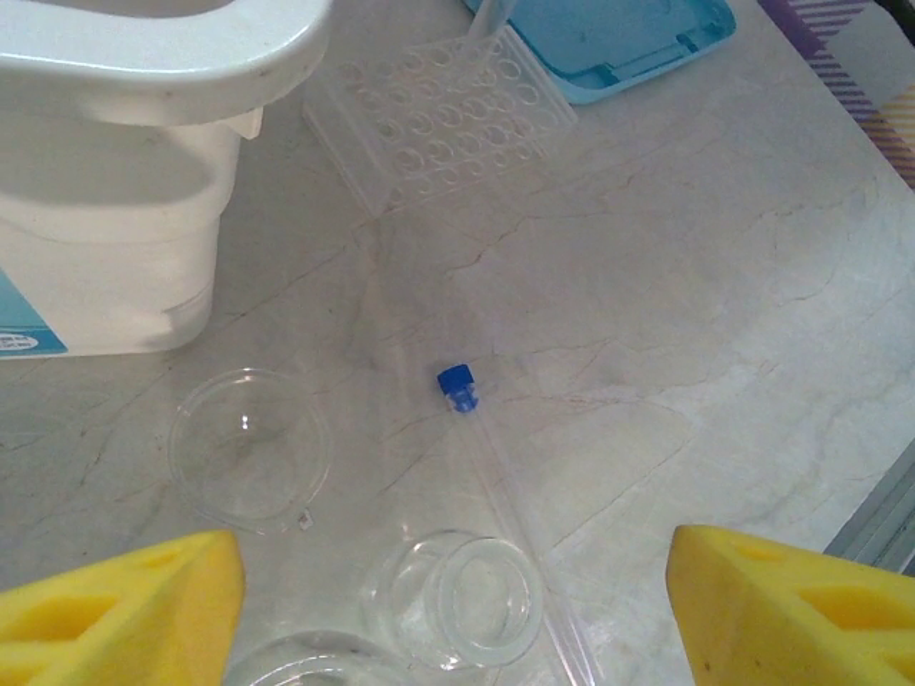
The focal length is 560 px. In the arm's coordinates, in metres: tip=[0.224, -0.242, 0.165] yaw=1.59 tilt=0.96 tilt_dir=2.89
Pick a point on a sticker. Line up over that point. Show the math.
Sticker: at (26, 335)
Going straight down, the gripper lands at: (316, 594)
Error right in the image ≈ -0.108 m
Error up in the image ≈ 0.075 m
Image right, in the arm's axes = (cos(yaw), sin(yaw)) = (cos(1.59), sin(1.59)) = (-0.019, 1.000)
Image up, in the arm's axes = (-sin(yaw), cos(yaw)) = (-1.000, -0.019)
Move = error right × image right + error up × image up = -0.108 × (-0.019, 1.000) + 0.075 × (-1.000, -0.019) = (-0.073, -0.109) m
Target = tip + move = (0.224, -0.242) + (-0.073, -0.109) = (0.151, -0.351) m
Distance to move = √((-0.073)² + (-0.109)²) = 0.131 m
Lined up before moving (within 0.02 m)? 0.131 ≥ 0.02, so no
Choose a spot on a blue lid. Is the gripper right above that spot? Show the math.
Blue lid: at (598, 46)
Going straight down, the gripper lands at: (316, 594)
Error right in the image ≈ 0.164 m
Error up in the image ≈ 0.366 m
Image right, in the arm's axes = (cos(yaw), sin(yaw)) = (cos(1.59), sin(1.59)) = (-0.019, 1.000)
Image up, in the arm's axes = (-sin(yaw), cos(yaw)) = (-1.000, -0.019)
Move = error right × image right + error up × image up = 0.164 × (-0.019, 1.000) + 0.366 × (-1.000, -0.019) = (-0.369, 0.157) m
Target = tip + move = (0.224, -0.242) + (-0.369, 0.157) = (-0.145, -0.085) m
Distance to move = √((-0.369)² + 0.157²) = 0.401 m
Lined up (within 0.02 m)? 0.401 ≥ 0.02, so no
